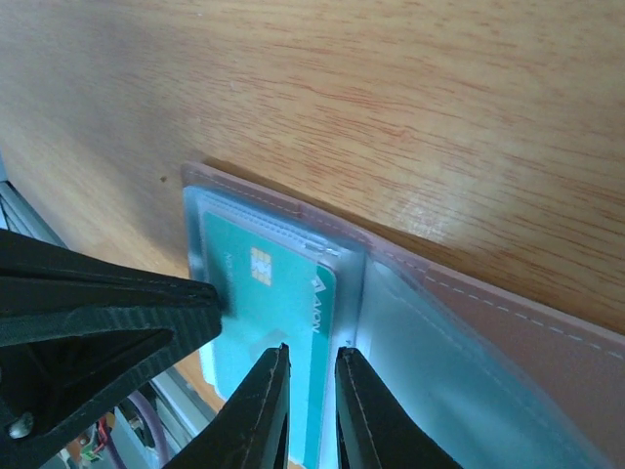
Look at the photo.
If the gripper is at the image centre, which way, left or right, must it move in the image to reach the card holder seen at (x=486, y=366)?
Right
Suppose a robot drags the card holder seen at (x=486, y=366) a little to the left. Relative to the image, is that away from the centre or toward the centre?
Toward the centre
